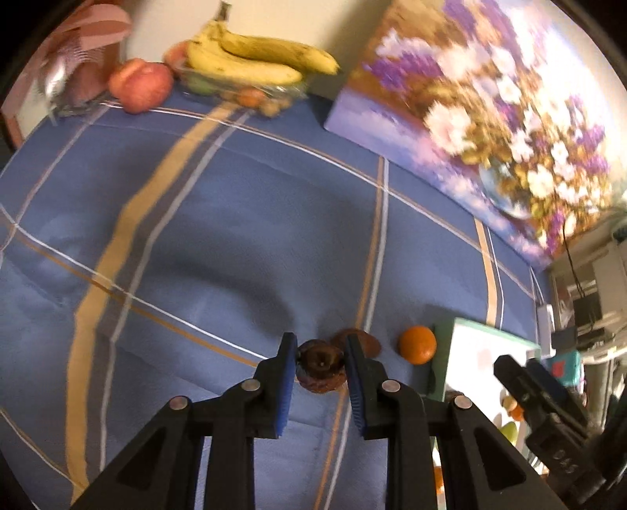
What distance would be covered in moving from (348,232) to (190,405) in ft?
0.676

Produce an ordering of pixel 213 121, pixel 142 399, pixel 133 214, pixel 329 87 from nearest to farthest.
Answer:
pixel 142 399 → pixel 133 214 → pixel 213 121 → pixel 329 87

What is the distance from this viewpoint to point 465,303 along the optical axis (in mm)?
263

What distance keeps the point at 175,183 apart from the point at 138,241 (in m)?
0.068

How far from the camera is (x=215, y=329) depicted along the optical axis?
0.167 m

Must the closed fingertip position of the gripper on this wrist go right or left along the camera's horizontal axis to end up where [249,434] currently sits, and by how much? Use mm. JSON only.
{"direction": "left", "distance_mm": 19}

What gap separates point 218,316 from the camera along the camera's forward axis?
0.171m

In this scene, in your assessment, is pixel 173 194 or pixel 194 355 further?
pixel 173 194

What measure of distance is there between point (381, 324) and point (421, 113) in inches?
10.63

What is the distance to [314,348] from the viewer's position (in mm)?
112

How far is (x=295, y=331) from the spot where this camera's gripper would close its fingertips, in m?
0.060

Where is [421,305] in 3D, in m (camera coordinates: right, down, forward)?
(0.111, 0.032, 0.239)

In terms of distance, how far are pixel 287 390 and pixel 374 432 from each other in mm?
35

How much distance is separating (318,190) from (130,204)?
0.191 m

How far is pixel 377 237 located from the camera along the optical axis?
9.68 inches

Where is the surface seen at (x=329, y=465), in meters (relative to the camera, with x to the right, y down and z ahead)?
(0.010, 0.160, 0.157)

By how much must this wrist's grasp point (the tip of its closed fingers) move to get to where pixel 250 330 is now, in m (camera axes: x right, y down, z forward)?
(-0.051, 0.007, 0.045)

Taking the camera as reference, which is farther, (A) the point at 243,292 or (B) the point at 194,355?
(A) the point at 243,292

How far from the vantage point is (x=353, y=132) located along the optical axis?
0.934ft

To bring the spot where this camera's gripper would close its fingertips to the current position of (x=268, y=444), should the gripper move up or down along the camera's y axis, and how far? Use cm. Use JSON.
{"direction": "down", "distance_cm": 9.5}

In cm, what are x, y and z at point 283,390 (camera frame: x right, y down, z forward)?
(-1.1, 4.0, 7.5)

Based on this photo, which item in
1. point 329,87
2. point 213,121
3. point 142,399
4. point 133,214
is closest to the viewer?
point 142,399

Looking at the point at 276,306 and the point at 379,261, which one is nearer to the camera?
the point at 276,306

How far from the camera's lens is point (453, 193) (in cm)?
32.5

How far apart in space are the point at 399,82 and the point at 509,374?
0.321 metres

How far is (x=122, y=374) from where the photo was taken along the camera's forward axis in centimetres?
12.7

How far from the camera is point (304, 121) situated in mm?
279
